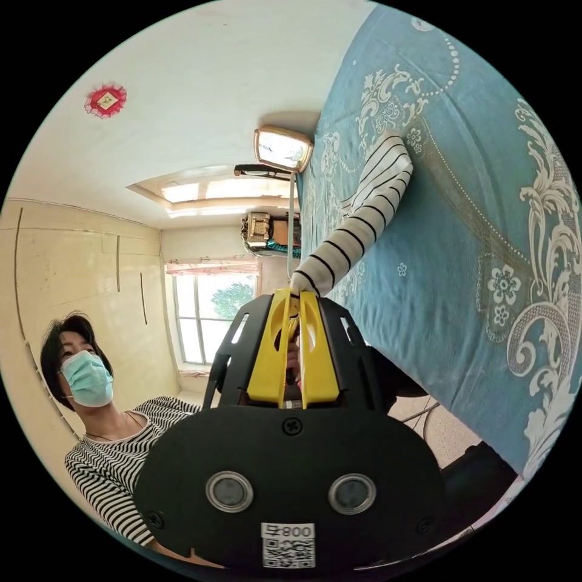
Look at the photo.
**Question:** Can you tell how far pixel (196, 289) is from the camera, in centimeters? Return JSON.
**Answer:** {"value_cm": 392.3}

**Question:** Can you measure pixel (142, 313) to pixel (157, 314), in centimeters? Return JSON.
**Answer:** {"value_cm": 58.2}

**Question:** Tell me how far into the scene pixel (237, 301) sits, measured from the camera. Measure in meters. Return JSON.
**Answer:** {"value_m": 4.041}

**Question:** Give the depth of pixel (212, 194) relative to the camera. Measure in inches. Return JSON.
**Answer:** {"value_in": 83.0}

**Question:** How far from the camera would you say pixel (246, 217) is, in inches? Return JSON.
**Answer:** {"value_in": 110.7}

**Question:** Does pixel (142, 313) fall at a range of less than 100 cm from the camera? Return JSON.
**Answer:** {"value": false}

